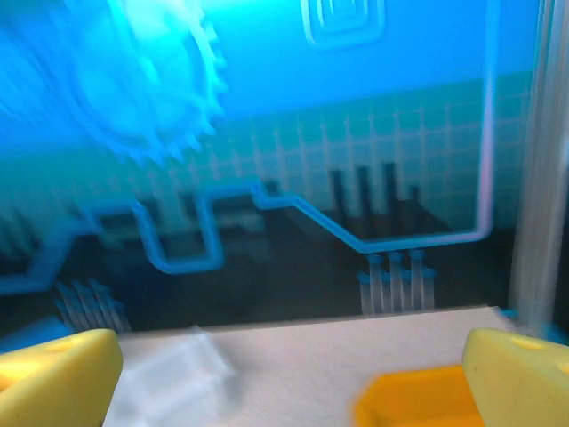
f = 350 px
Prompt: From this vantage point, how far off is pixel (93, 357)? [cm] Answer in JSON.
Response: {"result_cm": 8.1}

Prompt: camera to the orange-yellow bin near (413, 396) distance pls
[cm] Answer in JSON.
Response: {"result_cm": 44.7}

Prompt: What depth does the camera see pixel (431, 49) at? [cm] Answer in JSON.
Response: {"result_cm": 49.7}

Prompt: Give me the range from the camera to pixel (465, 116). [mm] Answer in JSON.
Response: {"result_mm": 527}

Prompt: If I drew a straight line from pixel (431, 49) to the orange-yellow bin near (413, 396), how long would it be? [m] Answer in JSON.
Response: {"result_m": 0.478}

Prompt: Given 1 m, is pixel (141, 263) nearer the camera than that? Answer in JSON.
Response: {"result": true}

